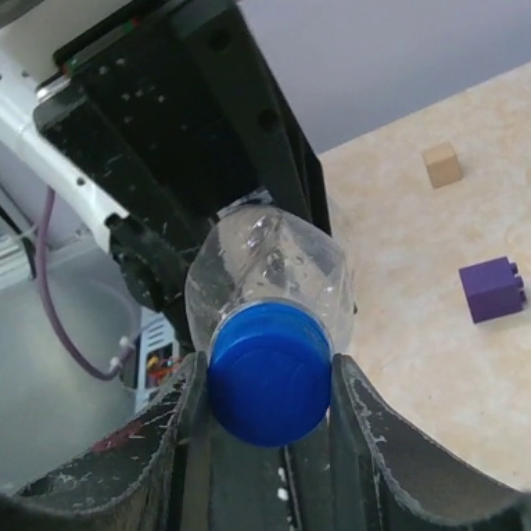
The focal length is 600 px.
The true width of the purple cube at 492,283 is 1.6 inches.
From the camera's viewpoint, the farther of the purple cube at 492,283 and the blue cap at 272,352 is the purple cube.
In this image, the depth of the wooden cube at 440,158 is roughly 23.5 inches.
